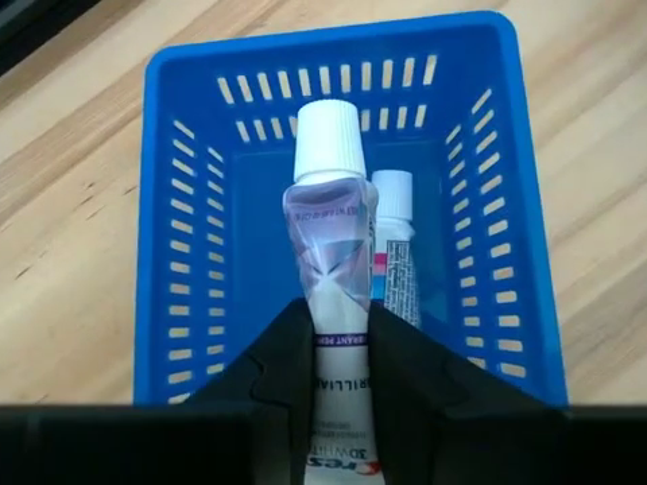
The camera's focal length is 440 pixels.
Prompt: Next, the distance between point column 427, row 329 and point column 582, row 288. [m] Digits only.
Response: 0.06

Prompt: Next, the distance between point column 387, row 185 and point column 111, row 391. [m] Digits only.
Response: 0.14

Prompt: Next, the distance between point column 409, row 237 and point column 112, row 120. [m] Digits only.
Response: 0.14

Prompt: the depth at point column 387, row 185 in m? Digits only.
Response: 0.16

